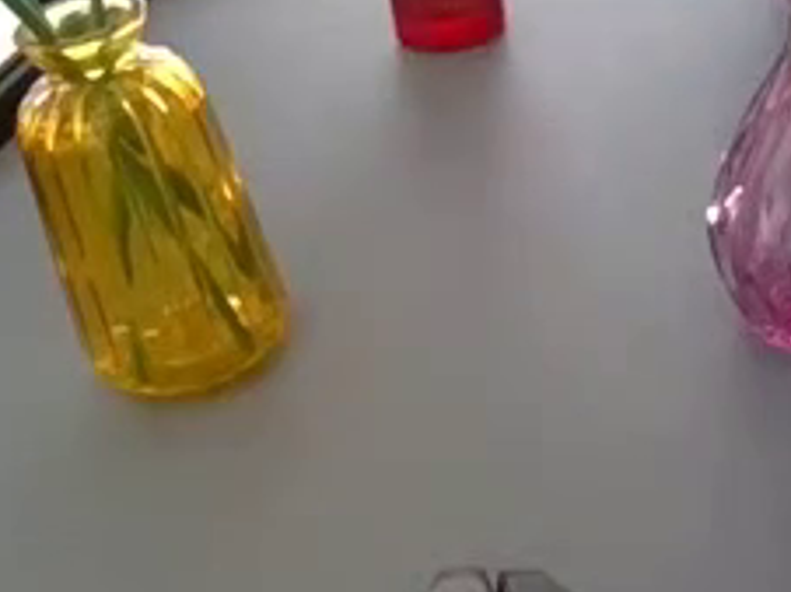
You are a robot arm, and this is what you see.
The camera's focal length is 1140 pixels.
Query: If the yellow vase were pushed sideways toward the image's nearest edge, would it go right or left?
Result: Left
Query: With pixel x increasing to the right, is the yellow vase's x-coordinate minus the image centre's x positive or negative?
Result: Negative
